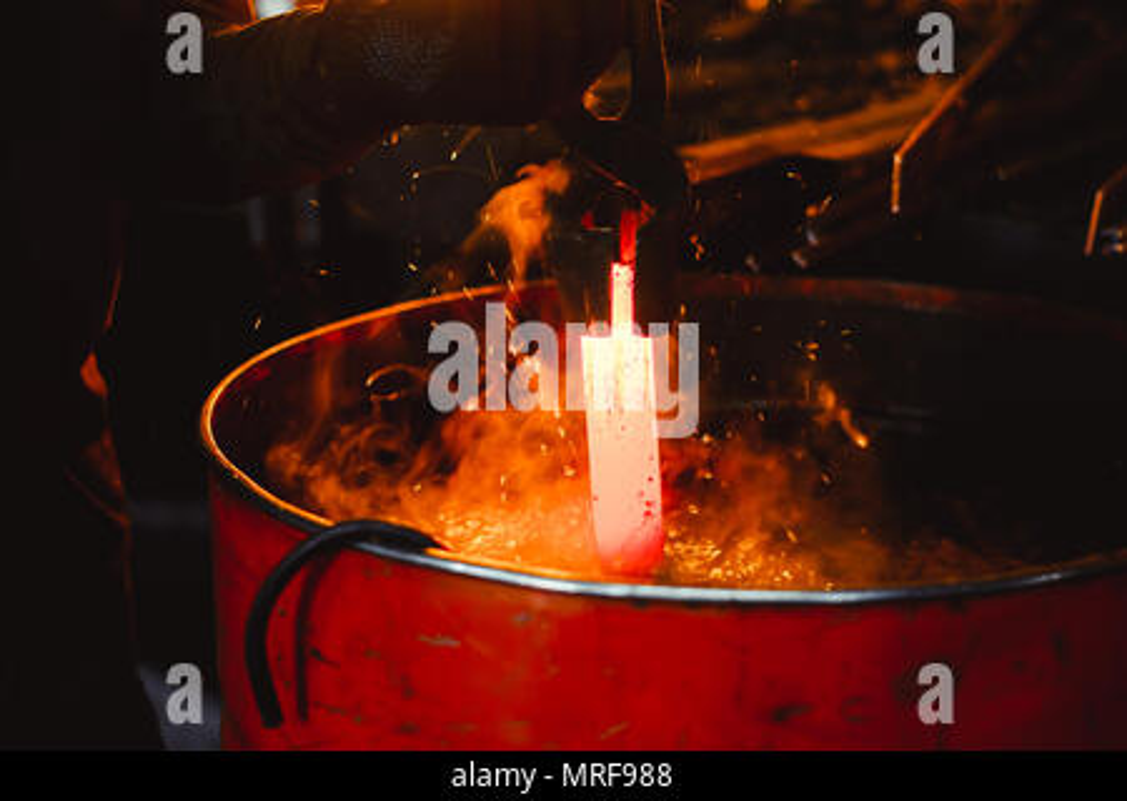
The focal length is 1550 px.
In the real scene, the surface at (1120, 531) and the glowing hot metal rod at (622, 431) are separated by 43.1 centimetres, point to point.
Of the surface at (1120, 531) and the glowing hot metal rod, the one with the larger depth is the surface at (1120, 531).
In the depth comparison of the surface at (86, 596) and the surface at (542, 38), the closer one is the surface at (542, 38).
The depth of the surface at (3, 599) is 94.6 centimetres.
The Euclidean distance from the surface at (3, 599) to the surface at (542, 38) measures 49.0 centimetres.
